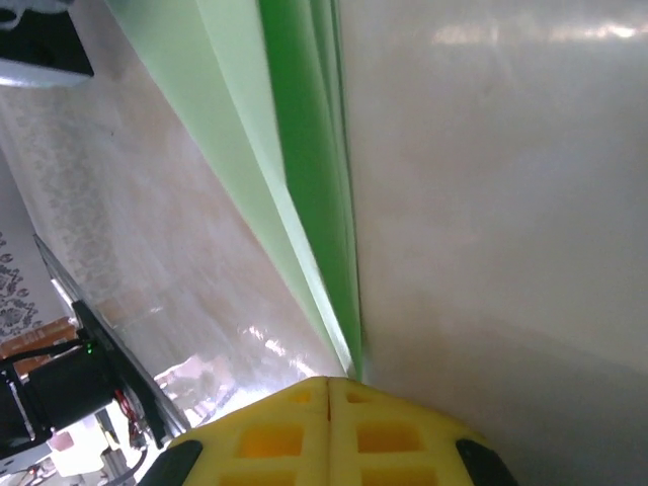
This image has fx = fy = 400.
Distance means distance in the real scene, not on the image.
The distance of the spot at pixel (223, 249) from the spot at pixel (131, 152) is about 63 mm.
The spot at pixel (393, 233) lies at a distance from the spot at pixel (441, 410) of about 36 mm.
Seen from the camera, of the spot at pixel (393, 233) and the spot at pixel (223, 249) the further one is the spot at pixel (223, 249).
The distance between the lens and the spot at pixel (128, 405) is 363 mm.
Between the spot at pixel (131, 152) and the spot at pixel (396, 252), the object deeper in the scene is the spot at pixel (131, 152).
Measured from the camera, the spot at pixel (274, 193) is 86 mm away.
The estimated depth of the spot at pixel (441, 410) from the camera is 75 mm.
